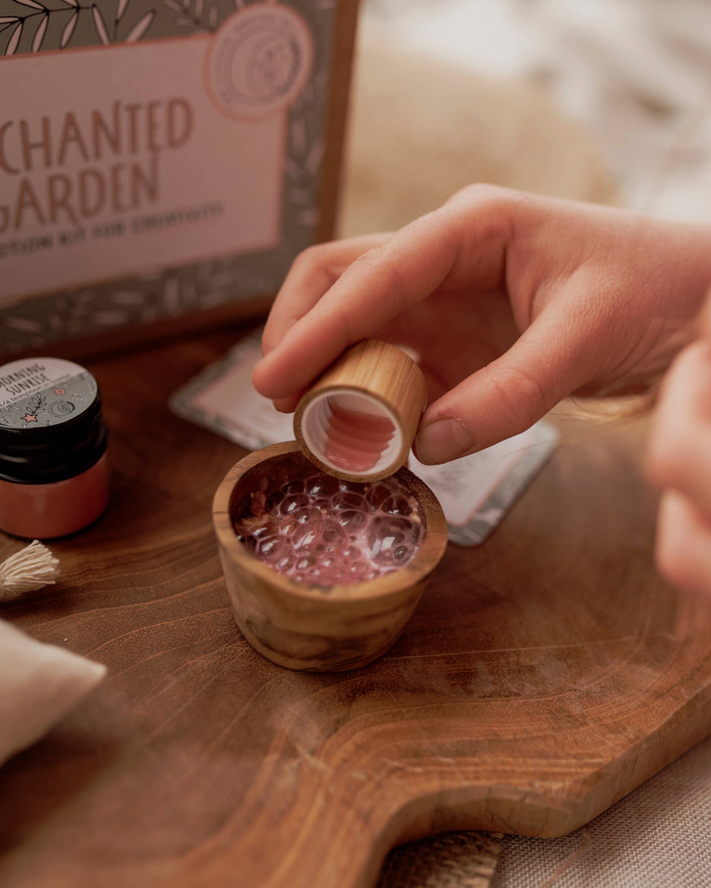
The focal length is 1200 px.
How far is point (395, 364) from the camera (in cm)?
30.0
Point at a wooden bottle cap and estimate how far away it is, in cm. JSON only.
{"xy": [362, 412], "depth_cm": 32.7}
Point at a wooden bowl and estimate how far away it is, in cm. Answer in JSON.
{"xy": [315, 610], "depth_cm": 28.4}
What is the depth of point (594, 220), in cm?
33.9
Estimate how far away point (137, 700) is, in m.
0.301
